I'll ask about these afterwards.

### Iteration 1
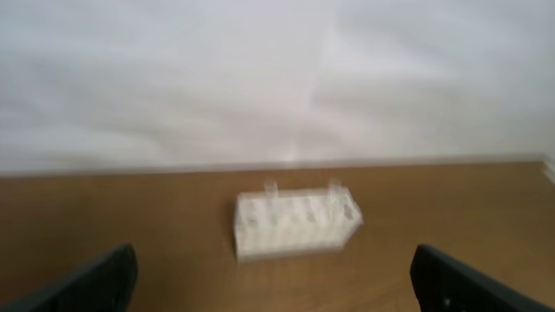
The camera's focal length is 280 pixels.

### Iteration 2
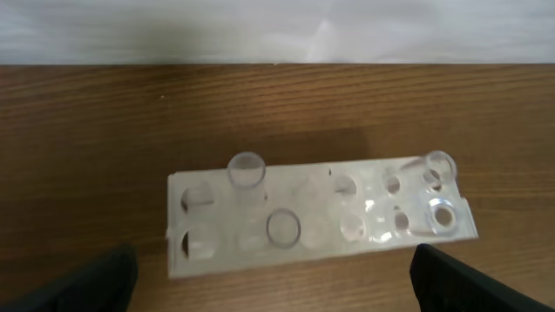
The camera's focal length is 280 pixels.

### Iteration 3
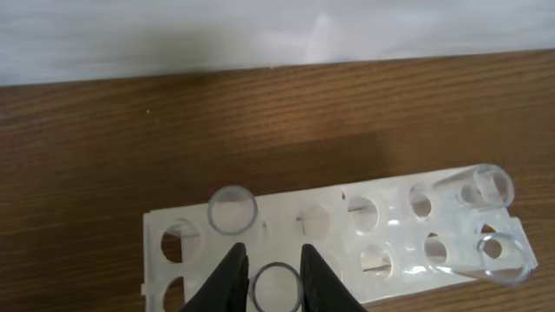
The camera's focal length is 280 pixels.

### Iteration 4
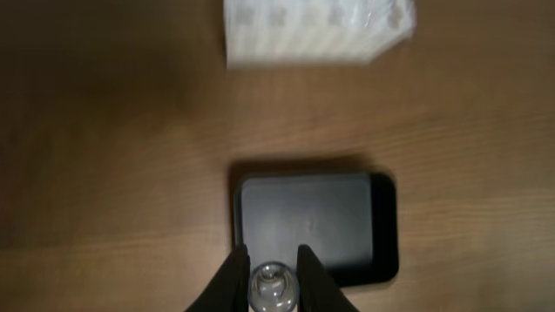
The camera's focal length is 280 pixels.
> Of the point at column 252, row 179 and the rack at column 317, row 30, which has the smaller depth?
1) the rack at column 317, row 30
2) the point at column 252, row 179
1
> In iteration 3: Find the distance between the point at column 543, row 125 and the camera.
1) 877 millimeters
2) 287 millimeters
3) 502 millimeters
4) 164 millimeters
2
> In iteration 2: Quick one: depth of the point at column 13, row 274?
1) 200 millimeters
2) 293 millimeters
1
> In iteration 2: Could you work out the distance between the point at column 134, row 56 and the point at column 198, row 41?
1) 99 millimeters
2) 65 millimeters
2
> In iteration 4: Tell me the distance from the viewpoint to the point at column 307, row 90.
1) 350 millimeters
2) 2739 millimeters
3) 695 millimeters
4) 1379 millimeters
1
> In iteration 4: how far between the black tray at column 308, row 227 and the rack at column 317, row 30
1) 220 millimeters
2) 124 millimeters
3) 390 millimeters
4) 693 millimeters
1
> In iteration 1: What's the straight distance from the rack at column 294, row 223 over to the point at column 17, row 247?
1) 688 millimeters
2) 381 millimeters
2
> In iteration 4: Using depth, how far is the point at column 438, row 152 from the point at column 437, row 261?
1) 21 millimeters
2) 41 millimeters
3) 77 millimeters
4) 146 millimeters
4
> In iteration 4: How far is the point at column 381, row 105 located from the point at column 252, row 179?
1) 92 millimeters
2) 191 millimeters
2
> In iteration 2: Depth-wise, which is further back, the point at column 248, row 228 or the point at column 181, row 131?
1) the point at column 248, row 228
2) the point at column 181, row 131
2
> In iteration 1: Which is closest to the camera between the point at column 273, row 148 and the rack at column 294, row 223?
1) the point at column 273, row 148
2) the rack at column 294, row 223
2
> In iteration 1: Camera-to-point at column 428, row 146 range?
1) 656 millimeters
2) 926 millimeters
1
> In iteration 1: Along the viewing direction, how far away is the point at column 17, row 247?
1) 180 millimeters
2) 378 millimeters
2
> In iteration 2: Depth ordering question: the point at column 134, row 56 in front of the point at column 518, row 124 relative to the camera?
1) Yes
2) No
1
